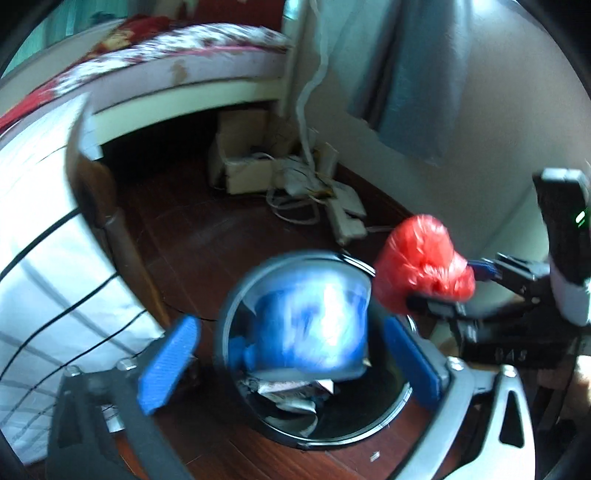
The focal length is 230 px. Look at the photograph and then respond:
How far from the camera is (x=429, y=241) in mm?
135

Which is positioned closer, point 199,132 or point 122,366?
point 122,366

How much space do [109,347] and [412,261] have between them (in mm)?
206

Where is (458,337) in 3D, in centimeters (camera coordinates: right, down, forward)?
(9.6, 4.8, 9.4)

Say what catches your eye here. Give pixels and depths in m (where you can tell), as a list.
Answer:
- bed [184, 59]
- black round bin [332, 441]: 0.154 m

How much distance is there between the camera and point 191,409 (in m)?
0.326

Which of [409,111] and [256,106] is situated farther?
[256,106]

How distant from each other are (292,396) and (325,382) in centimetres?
6.7

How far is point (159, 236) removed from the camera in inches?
22.39

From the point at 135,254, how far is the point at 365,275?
0.462 m

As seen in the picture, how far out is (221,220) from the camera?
63.7cm

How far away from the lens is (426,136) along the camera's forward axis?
1.233ft

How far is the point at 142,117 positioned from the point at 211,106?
23.6 centimetres

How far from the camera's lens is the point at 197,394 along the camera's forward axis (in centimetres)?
34.7

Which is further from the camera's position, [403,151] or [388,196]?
[388,196]

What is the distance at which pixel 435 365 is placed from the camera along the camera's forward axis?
67 mm

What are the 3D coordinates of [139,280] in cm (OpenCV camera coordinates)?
(-30.2, 5.7, 38.5)

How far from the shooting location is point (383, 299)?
0.155 meters
